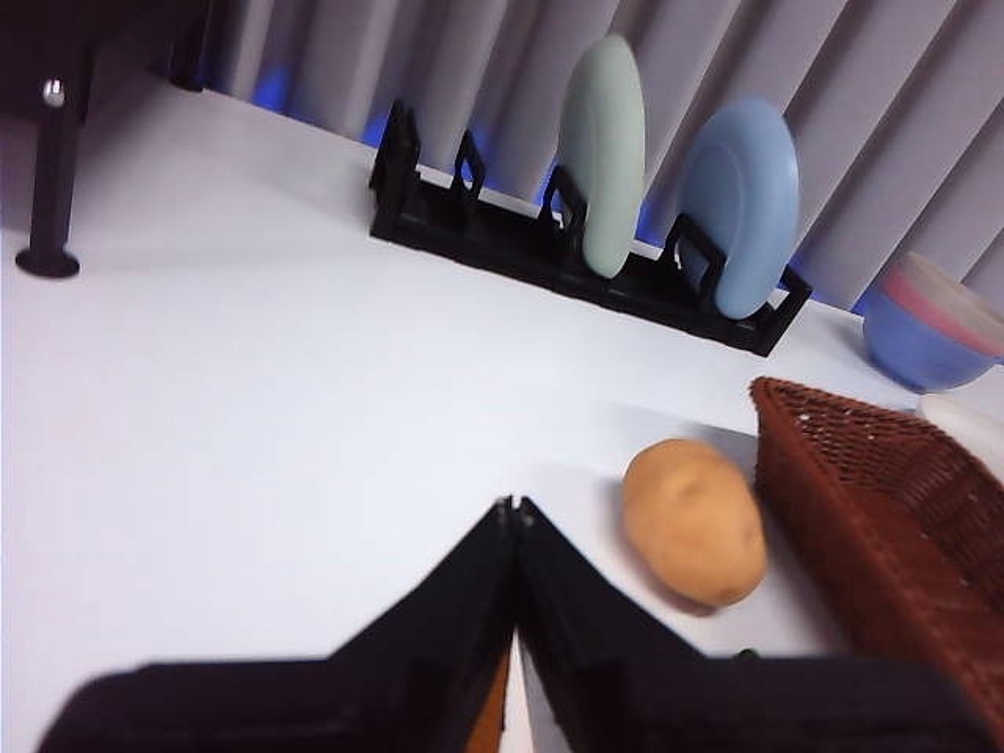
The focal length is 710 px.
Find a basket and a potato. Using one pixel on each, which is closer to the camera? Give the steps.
Basket: pixel (890, 513), depth ≈ 50.5 cm
Potato: pixel (692, 516), depth ≈ 33.0 cm
Compare the depths: 33.0 < 50.5
Closer to the camera: potato
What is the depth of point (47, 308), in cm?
34.1
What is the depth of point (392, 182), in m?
0.546
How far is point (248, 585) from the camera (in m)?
0.267
